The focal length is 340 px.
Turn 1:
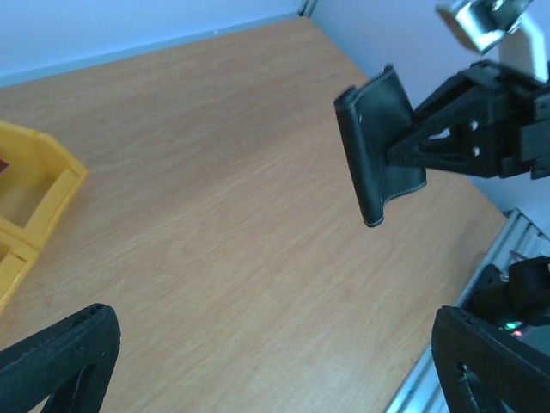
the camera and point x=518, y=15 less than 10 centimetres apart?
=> no
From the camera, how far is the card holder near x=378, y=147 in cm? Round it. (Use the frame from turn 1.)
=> 26
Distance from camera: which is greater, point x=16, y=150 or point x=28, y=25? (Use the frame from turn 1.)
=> point x=28, y=25
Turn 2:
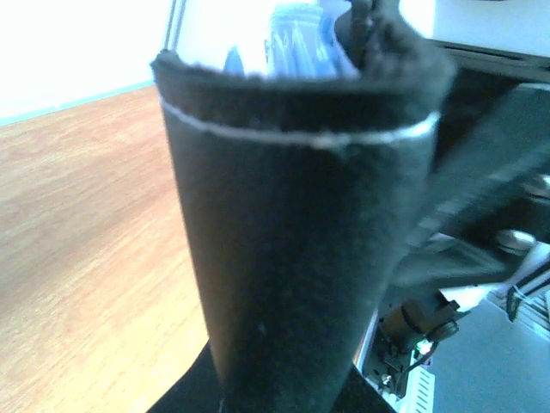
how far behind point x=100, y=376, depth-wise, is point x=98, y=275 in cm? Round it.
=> 8
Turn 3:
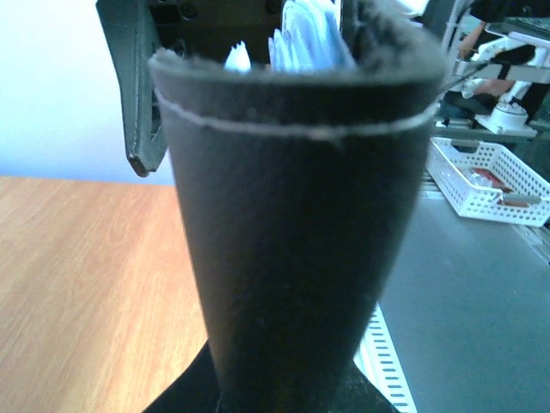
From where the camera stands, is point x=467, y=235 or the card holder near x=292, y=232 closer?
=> card holder near x=292, y=232
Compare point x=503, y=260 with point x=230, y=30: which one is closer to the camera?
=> point x=230, y=30
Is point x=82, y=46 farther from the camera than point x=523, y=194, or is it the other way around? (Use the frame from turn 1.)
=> point x=523, y=194
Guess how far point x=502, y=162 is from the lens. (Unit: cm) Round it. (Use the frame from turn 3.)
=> 91
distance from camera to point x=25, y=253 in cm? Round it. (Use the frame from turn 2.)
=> 43
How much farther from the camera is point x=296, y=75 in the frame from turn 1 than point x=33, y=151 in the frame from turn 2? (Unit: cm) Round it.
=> 19
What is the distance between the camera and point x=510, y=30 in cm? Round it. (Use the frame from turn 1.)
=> 22
